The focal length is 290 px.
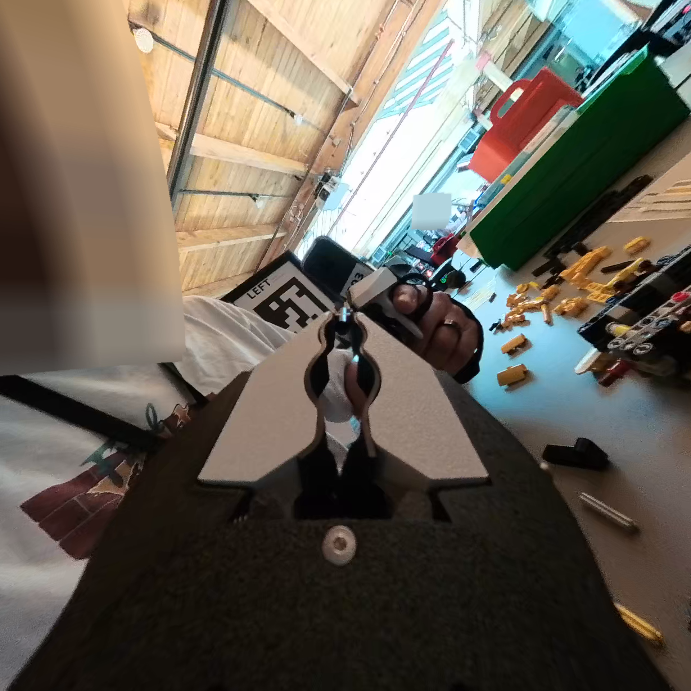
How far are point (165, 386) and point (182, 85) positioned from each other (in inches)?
139.88

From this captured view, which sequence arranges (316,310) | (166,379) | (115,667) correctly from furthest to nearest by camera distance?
(316,310) → (166,379) → (115,667)

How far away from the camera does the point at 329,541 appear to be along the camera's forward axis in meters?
0.05

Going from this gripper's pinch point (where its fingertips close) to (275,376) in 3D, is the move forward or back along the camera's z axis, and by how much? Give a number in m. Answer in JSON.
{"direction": "back", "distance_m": 0.059}

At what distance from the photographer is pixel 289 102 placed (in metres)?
3.75

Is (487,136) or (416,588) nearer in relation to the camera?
(416,588)

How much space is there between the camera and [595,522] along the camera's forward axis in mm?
126

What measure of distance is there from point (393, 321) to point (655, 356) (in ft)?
0.45

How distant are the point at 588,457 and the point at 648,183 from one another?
37.6 cm

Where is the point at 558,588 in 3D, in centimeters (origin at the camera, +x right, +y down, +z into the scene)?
(3.5, 4.0, 4.8)

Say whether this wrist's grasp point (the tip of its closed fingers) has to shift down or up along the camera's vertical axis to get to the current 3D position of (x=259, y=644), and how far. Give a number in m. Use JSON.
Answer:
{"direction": "down", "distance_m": 0.056}

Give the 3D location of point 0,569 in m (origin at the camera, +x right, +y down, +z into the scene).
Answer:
(-0.186, 0.121, 0.157)

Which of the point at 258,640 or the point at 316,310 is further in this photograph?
the point at 316,310

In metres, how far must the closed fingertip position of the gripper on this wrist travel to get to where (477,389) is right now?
0.21

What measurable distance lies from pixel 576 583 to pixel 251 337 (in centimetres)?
39.2

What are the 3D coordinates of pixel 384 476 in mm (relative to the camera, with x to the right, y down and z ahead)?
(9, 32, 71)

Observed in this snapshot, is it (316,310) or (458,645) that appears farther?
(316,310)

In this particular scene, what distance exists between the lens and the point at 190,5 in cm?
223.8

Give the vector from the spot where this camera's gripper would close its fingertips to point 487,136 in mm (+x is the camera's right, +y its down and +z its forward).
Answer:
(572, -828, 1018)

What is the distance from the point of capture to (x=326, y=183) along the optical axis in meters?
4.72

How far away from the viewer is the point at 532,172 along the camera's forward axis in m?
0.43

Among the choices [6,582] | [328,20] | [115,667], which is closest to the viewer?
[115,667]

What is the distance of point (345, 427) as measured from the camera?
16.93 inches

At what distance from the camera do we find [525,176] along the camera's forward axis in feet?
1.41

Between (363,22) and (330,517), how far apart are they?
557.0 centimetres

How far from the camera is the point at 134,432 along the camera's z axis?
0.23 meters

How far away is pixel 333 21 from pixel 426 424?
503.6 centimetres
